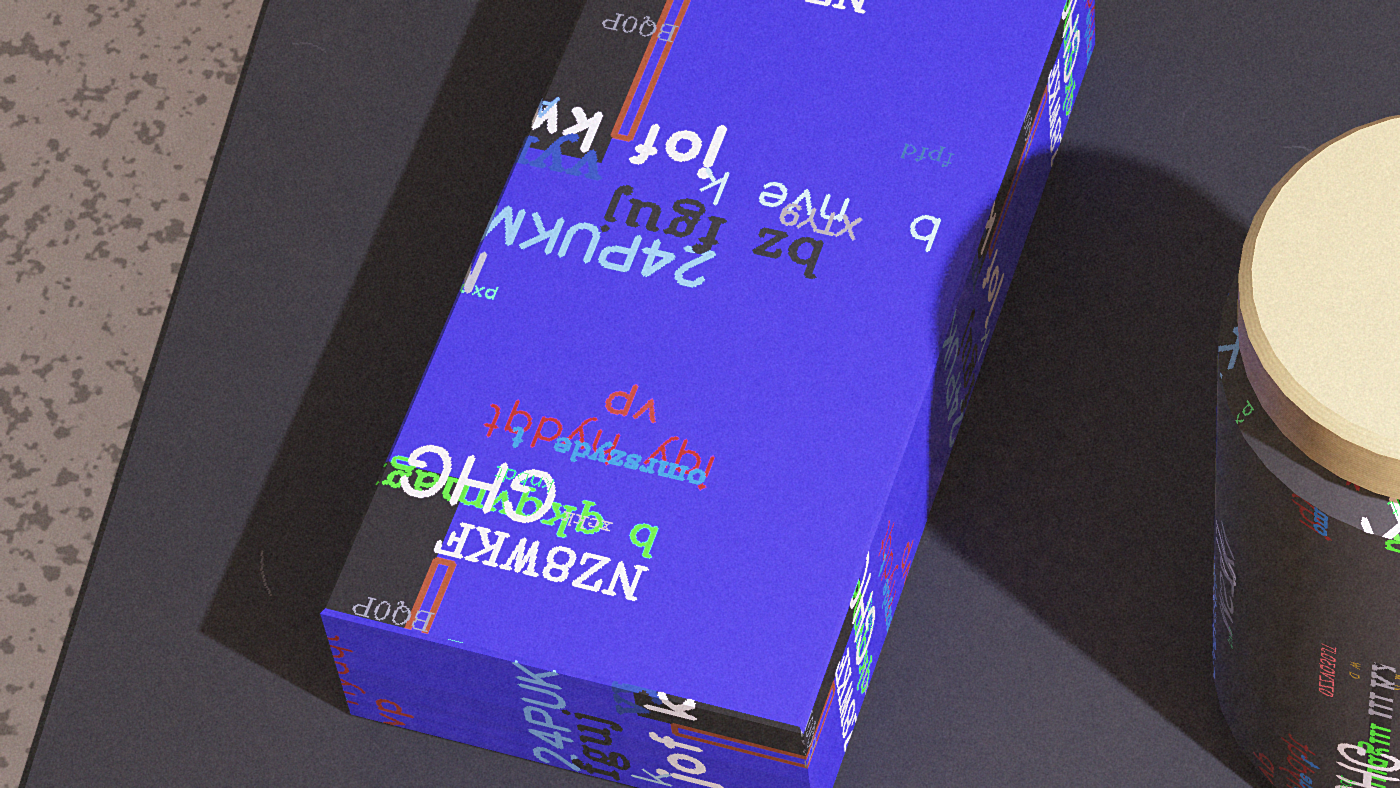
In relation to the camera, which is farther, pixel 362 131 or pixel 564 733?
pixel 362 131

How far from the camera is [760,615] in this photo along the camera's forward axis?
0.764 metres

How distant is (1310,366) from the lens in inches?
26.78

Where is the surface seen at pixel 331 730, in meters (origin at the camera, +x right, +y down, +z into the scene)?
(-0.066, 0.060, 0.801)

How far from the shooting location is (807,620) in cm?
76.3

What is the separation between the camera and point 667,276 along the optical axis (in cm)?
80.5

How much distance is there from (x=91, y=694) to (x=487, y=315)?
0.326ft

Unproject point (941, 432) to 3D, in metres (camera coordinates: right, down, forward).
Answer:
(0.044, 0.007, 0.809)

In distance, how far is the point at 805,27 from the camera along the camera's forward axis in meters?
0.833

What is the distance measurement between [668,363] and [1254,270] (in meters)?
0.139

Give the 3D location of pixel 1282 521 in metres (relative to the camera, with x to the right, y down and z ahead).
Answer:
(0.091, 0.020, 0.702)

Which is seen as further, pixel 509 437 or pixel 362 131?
pixel 362 131

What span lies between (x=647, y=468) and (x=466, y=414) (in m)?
0.035

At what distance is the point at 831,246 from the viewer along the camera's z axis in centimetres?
80.5

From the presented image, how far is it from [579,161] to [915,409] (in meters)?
0.083

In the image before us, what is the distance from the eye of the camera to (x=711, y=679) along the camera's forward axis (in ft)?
2.486

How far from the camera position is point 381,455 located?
32.80 inches

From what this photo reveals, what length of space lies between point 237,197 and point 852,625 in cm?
17.1

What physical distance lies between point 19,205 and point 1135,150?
1.020 metres

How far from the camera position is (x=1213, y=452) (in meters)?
0.818
